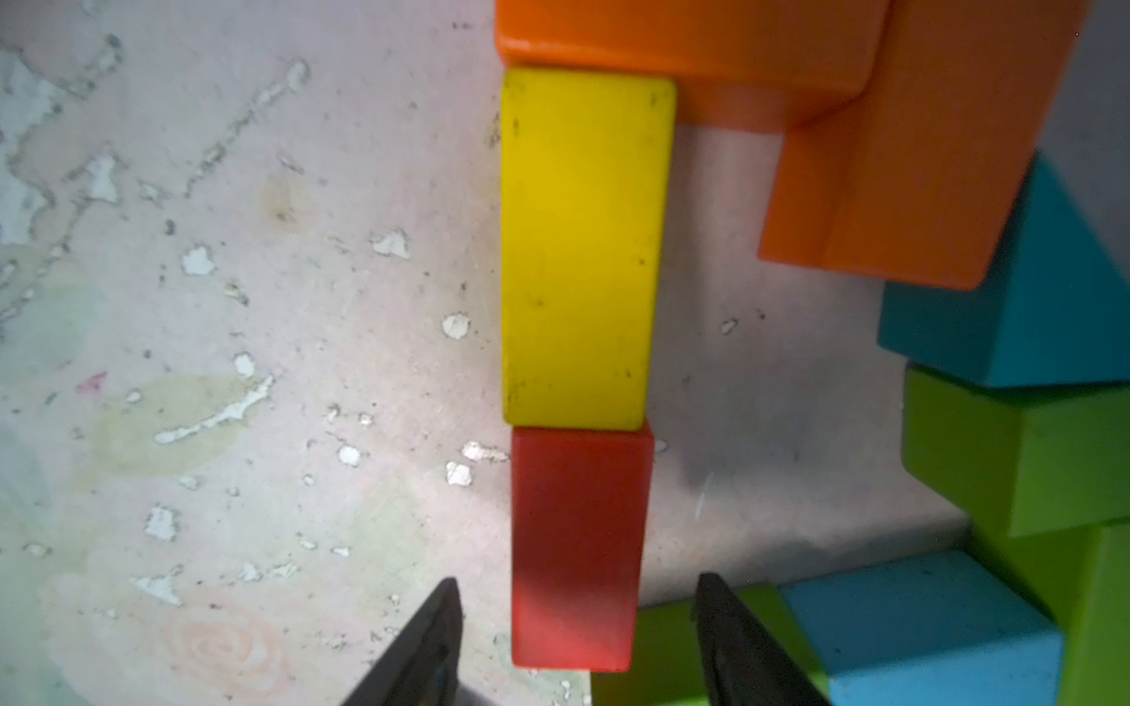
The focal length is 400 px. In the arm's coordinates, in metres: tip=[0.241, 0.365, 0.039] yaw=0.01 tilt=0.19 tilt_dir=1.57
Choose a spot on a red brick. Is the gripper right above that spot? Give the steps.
Red brick: at (577, 550)
Spot straight below the gripper: (569, 587)
Gap right in the image ≈ 0.002 m
Gap up in the image ≈ 0.014 m
Image right, in the arm's axes = (cos(yaw), sin(yaw)) = (cos(0.01), sin(0.01)) = (1.000, 0.010)
Image up, in the arm's axes = (-sin(yaw), cos(yaw)) = (-0.010, 1.000)
Move = gap right · image right + gap up · image up = 0.002 · (1.000, 0.010) + 0.014 · (-0.010, 1.000) = (0.002, 0.014) m
New position = tip + move = (0.241, 0.365) + (0.002, 0.014) = (0.243, 0.379) m
Length of the move = √(0.002² + 0.014²) = 0.014 m
Lined up (within 0.02 m)? 0.014 < 0.02, so yes
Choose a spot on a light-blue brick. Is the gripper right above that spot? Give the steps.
Light-blue brick: at (917, 624)
Spot straight below the gripper: (569, 587)
Gap right in the image ≈ 0.094 m
Gap up in the image ≈ -0.017 m
Image right, in the arm's axes = (cos(yaw), sin(yaw)) = (cos(0.01), sin(0.01)) = (1.000, 0.010)
Image up, in the arm's axes = (-sin(yaw), cos(yaw)) = (-0.010, 1.000)
Move = gap right · image right + gap up · image up = 0.094 · (1.000, 0.010) + (-0.017) · (-0.010, 1.000) = (0.094, -0.016) m
New position = tip + move = (0.241, 0.365) + (0.094, -0.016) = (0.335, 0.349) m
Length of the move = √(0.094² + (-0.016)²) = 0.095 m
Lined up (within 0.02 m)? 0.095 ≥ 0.02, so no
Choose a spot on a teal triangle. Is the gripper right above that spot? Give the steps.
Teal triangle: at (1009, 305)
Spot straight below the gripper: (569, 587)
Gap right in the image ≈ 0.080 m
Gap up in the image ≈ 0.065 m
Image right, in the arm's axes = (cos(yaw), sin(yaw)) = (cos(0.01), sin(0.01)) = (1.000, 0.010)
Image up, in the arm's axes = (-sin(yaw), cos(yaw)) = (-0.010, 1.000)
Move = gap right · image right + gap up · image up = 0.080 · (1.000, 0.010) + 0.065 · (-0.010, 1.000) = (0.079, 0.066) m
New position = tip + move = (0.241, 0.365) + (0.079, 0.066) = (0.320, 0.431) m
Length of the move = √(0.079² + 0.066²) = 0.103 m
Lined up (within 0.02 m)? 0.103 ≥ 0.02, so no
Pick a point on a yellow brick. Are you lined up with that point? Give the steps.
Yellow brick: at (582, 243)
Spot straight below the gripper: (569, 587)
Gap right in the image ≈ 0.002 m
Gap up in the image ≈ 0.074 m
Image right, in the arm's axes = (cos(yaw), sin(yaw)) = (cos(0.01), sin(0.01)) = (1.000, 0.010)
Image up, in the arm's axes = (-sin(yaw), cos(yaw)) = (-0.010, 1.000)
Move = gap right · image right + gap up · image up = 0.002 · (1.000, 0.010) + 0.074 · (-0.010, 1.000) = (0.001, 0.074) m
New position = tip + move = (0.241, 0.365) + (0.001, 0.074) = (0.242, 0.439) m
Length of the move = √(0.001² + 0.074²) = 0.074 m
Lined up (within 0.02 m)? 0.074 ≥ 0.02, so no
